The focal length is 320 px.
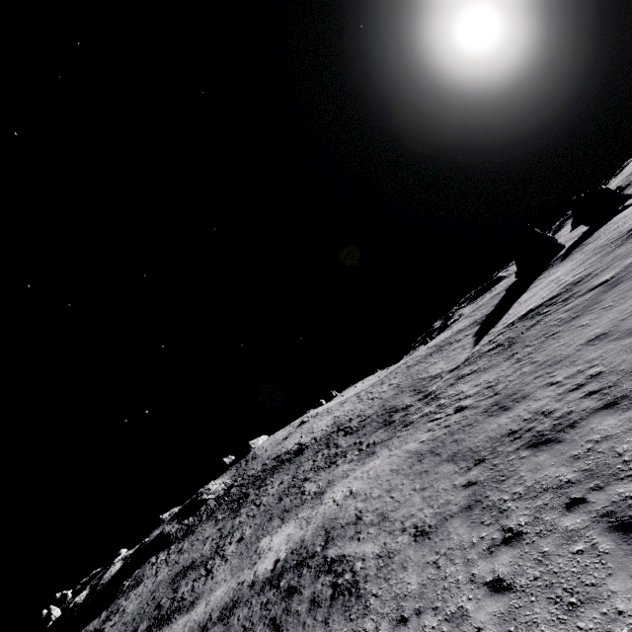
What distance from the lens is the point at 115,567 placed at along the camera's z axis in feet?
180

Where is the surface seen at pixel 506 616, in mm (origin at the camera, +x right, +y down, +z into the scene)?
(2841, 4494, 4723)

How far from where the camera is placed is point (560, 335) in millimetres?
14781

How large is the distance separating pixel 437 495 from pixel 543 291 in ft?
81.6

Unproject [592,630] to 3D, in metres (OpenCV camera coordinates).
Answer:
(3.26, 3.70, 3.72)

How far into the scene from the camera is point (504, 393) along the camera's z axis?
13625 millimetres

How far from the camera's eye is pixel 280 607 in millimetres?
11188

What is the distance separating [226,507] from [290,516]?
25.6 metres

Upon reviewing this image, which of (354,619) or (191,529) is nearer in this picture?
(354,619)

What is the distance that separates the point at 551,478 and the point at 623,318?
7964mm

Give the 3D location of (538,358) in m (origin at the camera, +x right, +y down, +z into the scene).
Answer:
(9.91, 1.91, 14.06)

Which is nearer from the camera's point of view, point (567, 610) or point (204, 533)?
point (567, 610)

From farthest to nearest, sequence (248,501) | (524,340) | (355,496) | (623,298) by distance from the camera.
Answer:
(248,501) > (524,340) > (355,496) > (623,298)

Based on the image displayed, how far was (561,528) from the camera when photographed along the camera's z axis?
534 cm

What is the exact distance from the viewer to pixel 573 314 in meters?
16.1

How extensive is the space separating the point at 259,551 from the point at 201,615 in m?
4.34

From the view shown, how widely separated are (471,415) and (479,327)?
27.1 metres

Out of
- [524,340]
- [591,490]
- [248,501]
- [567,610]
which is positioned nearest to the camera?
[567,610]

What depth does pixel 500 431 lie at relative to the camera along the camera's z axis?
427 inches

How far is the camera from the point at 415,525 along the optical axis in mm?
9445

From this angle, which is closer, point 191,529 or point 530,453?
point 530,453

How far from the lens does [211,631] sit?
14.1 metres

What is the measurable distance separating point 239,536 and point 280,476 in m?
10.0
